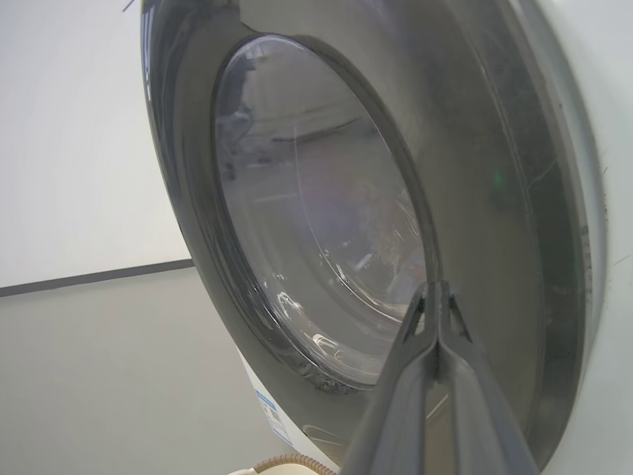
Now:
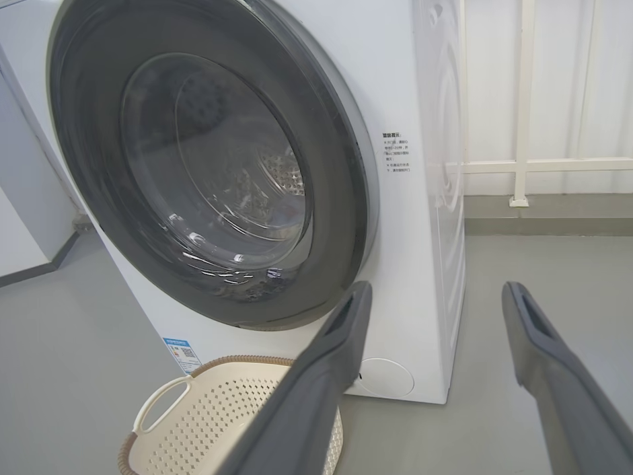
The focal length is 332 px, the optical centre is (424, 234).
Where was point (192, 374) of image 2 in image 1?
[256, 469]
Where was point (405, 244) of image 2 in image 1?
[630, 471]
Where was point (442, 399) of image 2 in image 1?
out of view
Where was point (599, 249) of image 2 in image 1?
out of view
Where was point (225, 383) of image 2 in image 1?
out of view
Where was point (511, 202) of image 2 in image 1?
out of view
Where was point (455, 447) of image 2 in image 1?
out of view
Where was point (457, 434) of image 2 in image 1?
out of view
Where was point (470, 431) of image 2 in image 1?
out of view
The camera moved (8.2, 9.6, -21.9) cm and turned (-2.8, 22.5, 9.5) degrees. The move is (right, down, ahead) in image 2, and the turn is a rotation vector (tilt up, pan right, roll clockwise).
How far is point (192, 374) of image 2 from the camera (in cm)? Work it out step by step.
Match in image 1: (256, 469)
Lens distortion: too large to triangulate
Depth ~ 54.7 cm
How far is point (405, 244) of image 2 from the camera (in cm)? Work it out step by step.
Match in image 1: (630, 471)
Lens distortion: too large to triangulate
Depth ~ 44.0 cm
